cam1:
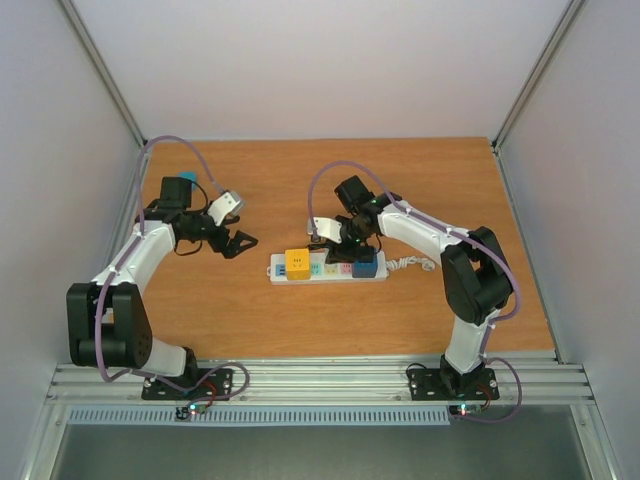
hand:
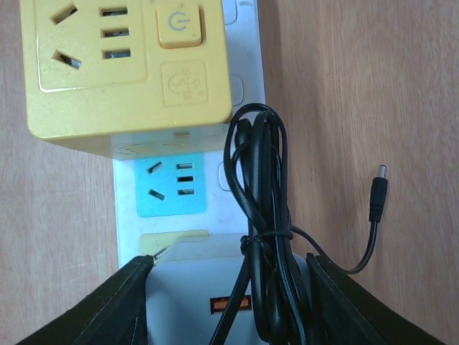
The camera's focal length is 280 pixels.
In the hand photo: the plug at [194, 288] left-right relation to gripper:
left
